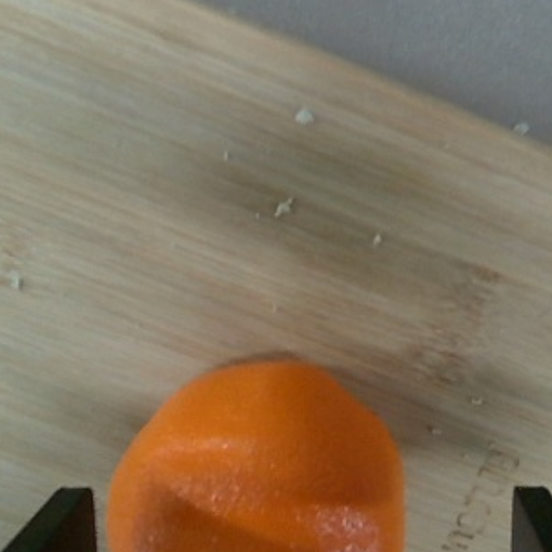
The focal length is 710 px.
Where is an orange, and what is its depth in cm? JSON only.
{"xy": [257, 518], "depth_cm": 15.1}
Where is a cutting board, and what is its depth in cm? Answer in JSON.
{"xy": [95, 190], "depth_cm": 18.7}
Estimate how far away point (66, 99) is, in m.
0.18
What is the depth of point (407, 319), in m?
0.20
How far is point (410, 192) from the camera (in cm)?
18.4
